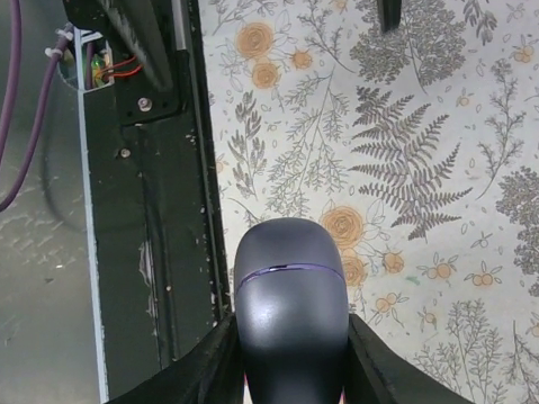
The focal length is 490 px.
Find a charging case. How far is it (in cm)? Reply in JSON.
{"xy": [289, 288], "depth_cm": 10.7}
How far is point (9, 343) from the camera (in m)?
0.50
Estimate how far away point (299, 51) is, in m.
0.48
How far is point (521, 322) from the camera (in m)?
0.41
